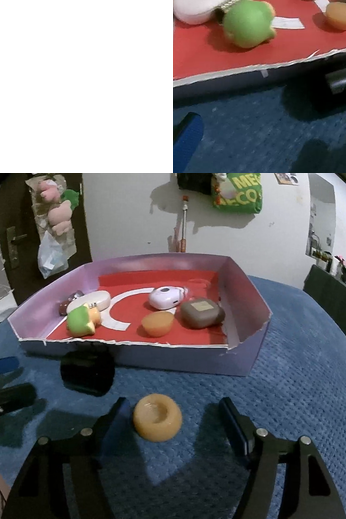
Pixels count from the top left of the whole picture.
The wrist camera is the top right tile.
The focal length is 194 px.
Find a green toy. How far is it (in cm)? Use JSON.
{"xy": [248, 23], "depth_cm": 14.7}
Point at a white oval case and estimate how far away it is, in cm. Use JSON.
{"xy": [204, 2], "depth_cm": 17.1}
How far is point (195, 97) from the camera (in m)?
0.131
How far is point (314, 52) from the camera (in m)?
0.179
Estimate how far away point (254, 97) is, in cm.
14.4
